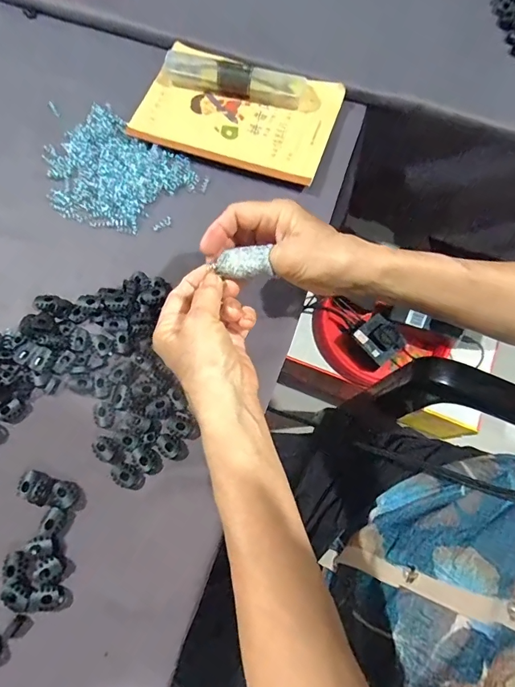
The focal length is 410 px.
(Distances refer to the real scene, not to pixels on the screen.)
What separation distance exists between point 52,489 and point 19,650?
0.113 metres

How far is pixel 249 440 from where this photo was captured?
26.0 cm

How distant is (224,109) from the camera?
1.507ft

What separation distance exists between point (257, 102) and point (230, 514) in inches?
17.12

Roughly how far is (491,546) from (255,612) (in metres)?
0.150

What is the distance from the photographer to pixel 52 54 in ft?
1.636

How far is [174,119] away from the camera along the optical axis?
0.452 meters

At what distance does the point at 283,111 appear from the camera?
1.498 feet

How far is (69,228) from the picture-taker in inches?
16.36

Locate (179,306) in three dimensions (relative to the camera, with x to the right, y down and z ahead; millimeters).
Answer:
(-60, -29, 313)

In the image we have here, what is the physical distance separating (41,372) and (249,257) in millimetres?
208

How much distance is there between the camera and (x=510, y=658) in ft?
0.631

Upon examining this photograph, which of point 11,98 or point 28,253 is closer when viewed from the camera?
point 28,253

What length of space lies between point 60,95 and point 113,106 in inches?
2.63

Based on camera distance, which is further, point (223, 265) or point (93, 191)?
point (93, 191)

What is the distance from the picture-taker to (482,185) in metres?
0.556

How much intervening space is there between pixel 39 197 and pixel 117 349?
0.195 m

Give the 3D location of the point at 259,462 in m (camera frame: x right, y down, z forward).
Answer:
(0.001, 0.075, 0.256)

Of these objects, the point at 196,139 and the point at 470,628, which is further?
the point at 196,139

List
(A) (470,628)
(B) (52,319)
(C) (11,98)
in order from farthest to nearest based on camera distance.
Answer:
(C) (11,98) → (B) (52,319) → (A) (470,628)

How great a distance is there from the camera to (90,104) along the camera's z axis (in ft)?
1.546

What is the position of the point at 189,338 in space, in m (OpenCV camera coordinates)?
(-0.045, -0.004, 0.273)

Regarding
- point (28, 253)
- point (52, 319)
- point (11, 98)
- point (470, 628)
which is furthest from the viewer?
point (11, 98)
